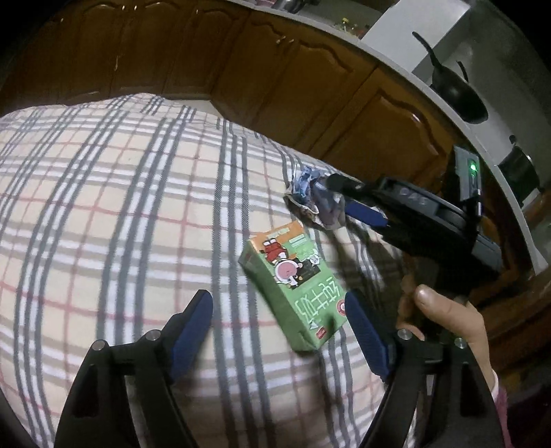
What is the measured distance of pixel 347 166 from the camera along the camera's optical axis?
0.72 metres

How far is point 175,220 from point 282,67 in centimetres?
96.6

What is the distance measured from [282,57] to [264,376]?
109.7 centimetres

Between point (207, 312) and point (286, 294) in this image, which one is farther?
point (286, 294)

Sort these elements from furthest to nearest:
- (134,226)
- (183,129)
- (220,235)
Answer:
(183,129) → (220,235) → (134,226)

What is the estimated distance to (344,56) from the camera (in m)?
0.57

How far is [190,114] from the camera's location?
1.097ft

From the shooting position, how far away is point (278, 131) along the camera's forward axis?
2.968 feet

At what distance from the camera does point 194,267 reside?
0.468ft

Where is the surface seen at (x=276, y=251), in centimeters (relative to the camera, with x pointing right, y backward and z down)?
(-0.1, -14.4, 1.4)

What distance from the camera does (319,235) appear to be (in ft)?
0.73

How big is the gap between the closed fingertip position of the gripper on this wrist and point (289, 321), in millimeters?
28

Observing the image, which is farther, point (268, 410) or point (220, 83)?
point (220, 83)

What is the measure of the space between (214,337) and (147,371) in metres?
0.07

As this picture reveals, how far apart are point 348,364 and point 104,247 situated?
21.1cm

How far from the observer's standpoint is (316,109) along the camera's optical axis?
0.74m

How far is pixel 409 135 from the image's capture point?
527 mm

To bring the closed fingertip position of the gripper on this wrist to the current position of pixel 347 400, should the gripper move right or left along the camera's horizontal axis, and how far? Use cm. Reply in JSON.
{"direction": "right", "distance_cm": 5.7}

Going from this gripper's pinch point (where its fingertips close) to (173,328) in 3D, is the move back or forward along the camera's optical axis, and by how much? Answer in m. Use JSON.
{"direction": "back", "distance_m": 0.053}

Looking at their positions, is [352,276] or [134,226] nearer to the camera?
[134,226]

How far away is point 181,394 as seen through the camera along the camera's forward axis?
91mm

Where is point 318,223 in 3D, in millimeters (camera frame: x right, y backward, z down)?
(44, -230, -8)

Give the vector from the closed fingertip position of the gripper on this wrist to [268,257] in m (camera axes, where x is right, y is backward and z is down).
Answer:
(-0.006, -0.010, -0.018)

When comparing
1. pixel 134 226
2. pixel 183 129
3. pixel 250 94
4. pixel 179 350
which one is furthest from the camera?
pixel 250 94

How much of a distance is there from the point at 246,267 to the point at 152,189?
10.3cm

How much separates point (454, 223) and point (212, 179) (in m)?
0.20

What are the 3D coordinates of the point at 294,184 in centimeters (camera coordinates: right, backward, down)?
(1.8, -22.6, -5.0)
